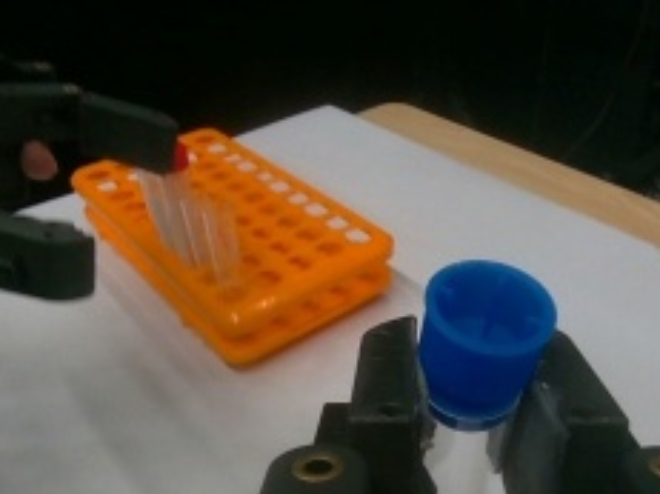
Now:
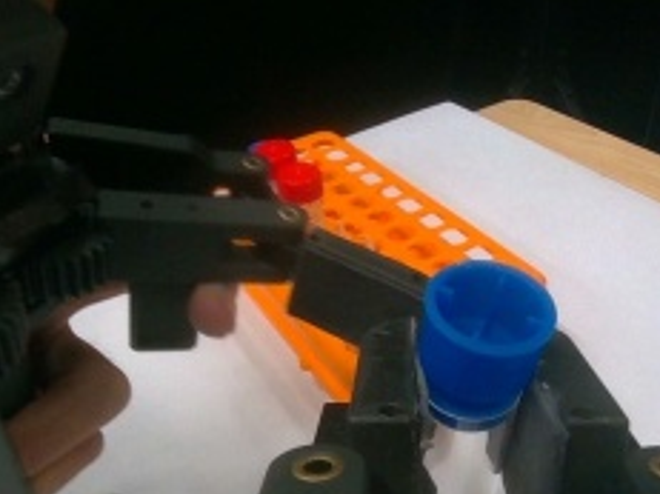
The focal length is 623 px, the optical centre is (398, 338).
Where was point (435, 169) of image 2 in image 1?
[314, 163]
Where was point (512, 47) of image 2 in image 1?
[406, 64]
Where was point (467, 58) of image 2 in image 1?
[363, 75]
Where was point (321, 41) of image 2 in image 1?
[218, 58]
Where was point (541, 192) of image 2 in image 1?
[407, 178]
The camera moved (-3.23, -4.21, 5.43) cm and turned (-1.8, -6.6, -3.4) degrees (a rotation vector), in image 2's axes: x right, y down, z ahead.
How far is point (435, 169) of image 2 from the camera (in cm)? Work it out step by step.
Match in image 1: (314, 163)
Lens distortion: small
Without the rotation = (314, 163) rotated by (1.8, 6.6, 3.4) degrees = (397, 141)
Shift in x = 397 − 435 = -38 px
Pixels from centre = 397 − 398 = -1 px
Depth = (focal length × move right − pixels from centre × move ahead) / shift = (623 × (-3.23) − (-1) × 5.43) / (-38) = (-2012.29 − (-5.43)) / (-38) = -2006.86 / (-38) = 52.8 cm
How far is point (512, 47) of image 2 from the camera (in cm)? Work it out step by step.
Match in image 1: (406, 64)
Lens distortion: small
Without the rotation = (406, 64) rotated by (1.8, 6.6, 3.4) degrees = (496, 41)
Shift in x = 496 − 512 = -16 px
Pixels from centre = 496 − 398 = 98 px
Depth = (focal length × move right − pixels from centre × move ahead) / shift = (623 × (-3.23) − 98 × 5.43) / (-16) = (-2012.29 − 532.14) / (-16) = -2544.43 / (-16) = 159.0 cm
